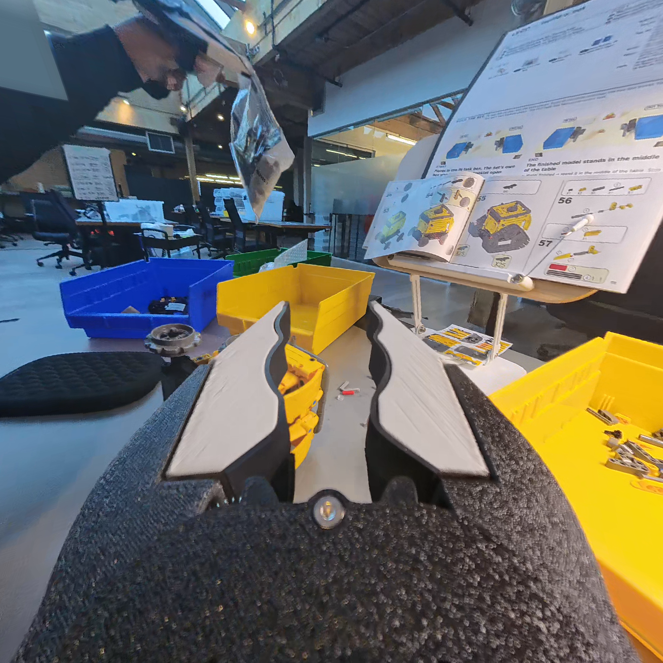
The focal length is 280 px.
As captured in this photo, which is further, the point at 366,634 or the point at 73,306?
the point at 73,306

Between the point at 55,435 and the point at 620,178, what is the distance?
65.8 cm

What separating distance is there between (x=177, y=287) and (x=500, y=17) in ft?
15.06

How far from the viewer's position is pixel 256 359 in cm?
9.5

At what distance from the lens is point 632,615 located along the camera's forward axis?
0.15 metres

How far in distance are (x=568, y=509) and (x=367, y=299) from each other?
61.7 centimetres

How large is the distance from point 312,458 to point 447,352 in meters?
0.32

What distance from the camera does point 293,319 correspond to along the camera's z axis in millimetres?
631

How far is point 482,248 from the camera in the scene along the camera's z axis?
0.38m

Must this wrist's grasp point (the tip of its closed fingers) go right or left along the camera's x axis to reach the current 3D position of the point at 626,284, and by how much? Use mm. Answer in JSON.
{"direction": "right", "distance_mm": 295}

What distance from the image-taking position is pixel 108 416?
32.2 cm

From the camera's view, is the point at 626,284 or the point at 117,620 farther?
the point at 626,284

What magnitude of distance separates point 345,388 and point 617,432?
0.32m

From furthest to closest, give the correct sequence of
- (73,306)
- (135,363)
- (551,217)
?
(73,306)
(135,363)
(551,217)

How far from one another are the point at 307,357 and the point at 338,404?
0.13 metres

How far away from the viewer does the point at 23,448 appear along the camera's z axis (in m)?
0.27

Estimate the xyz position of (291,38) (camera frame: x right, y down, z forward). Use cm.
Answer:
(-56.1, -411.5, 391.1)

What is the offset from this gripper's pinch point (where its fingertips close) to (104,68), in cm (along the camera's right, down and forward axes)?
(-31.4, -35.0, 23.3)

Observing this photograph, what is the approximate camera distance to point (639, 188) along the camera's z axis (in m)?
0.29

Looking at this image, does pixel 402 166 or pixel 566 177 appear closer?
pixel 566 177

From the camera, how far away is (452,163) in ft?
1.43

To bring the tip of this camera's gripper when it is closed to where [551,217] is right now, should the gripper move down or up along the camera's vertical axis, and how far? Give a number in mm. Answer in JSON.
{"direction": "up", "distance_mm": 121}

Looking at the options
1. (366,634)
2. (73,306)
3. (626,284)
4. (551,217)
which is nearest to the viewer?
(366,634)

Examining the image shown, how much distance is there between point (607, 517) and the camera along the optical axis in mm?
231

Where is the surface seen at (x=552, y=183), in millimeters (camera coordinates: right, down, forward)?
(269, -180, 338)

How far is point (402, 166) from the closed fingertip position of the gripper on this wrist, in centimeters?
47.7

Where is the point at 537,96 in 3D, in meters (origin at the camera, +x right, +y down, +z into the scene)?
(0.282, -0.322, 0.380)
